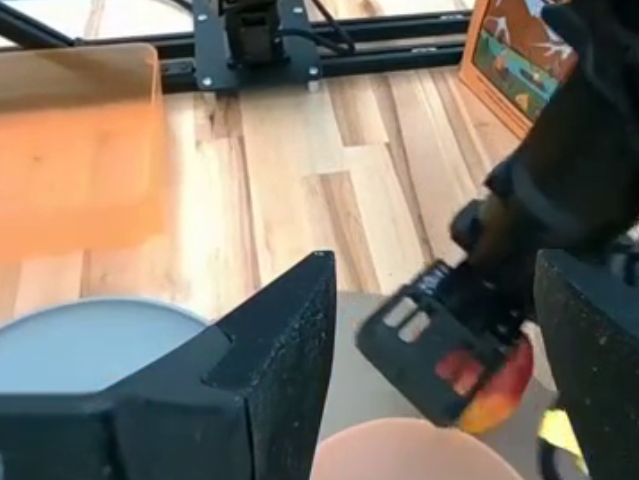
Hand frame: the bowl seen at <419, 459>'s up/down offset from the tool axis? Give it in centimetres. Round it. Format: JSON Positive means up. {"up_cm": -23}
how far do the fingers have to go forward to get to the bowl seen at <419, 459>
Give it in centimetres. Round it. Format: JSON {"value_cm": 17}
